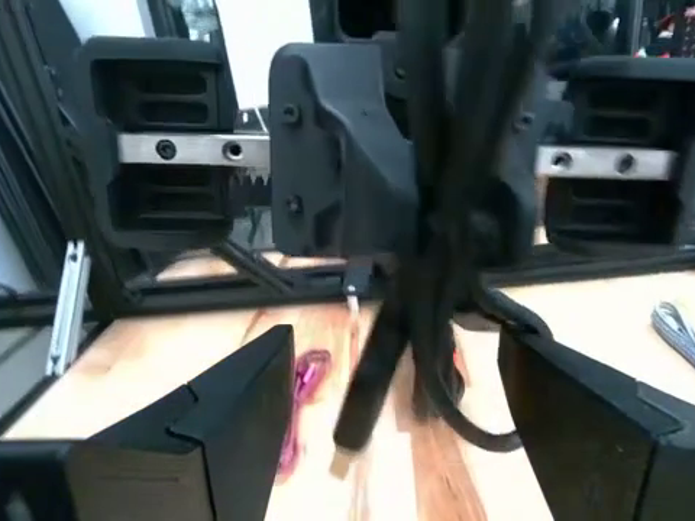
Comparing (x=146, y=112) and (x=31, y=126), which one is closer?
(x=146, y=112)

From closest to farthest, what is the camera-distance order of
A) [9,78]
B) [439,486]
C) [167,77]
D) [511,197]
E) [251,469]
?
[251,469]
[511,197]
[167,77]
[439,486]
[9,78]

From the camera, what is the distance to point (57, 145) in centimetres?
50.4

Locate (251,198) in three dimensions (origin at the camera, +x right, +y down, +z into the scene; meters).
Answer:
(-0.030, -0.020, 0.149)

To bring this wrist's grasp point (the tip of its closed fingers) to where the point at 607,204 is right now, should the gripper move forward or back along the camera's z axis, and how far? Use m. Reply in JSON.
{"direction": "forward", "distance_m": 0.039}

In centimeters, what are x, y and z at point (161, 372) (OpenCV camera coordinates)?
(-18.5, 11.2, 47.0)

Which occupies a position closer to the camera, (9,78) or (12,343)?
(9,78)

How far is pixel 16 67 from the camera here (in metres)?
0.476

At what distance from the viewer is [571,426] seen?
7.5 cm

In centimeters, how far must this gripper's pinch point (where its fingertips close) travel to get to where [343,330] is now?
39.3

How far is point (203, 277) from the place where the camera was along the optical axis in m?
0.631

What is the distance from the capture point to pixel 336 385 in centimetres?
41.7

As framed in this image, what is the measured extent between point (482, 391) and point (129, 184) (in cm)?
32.5

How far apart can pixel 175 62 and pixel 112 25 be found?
11.347ft

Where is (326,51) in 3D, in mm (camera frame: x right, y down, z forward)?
(-6, -57, 128)

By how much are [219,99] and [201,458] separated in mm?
110

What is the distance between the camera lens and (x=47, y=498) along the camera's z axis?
36mm

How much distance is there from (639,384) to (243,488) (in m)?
0.064

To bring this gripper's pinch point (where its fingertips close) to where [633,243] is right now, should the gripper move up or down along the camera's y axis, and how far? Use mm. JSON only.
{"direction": "up", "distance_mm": 24}

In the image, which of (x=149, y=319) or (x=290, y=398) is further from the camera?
(x=149, y=319)

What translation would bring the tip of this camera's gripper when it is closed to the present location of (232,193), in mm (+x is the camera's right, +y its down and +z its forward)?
(-49, -39, 39)

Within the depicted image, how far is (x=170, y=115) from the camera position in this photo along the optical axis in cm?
14.4

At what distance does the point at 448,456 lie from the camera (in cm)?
32.9

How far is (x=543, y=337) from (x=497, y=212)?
2.7 centimetres

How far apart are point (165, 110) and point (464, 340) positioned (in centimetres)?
37.3

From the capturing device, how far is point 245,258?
55.3cm

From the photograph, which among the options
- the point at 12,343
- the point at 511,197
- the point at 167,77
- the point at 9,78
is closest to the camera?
the point at 511,197
